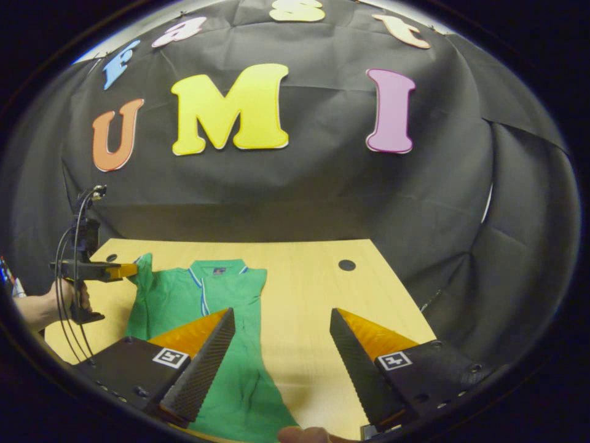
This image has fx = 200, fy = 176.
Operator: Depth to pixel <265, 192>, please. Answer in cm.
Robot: 55.5
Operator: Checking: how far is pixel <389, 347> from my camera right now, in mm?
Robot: 77
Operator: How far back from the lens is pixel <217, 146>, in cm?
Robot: 48.4
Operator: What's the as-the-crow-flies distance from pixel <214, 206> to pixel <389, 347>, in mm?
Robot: 593
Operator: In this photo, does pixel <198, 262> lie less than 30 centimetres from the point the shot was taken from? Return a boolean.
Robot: false
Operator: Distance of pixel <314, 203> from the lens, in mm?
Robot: 592
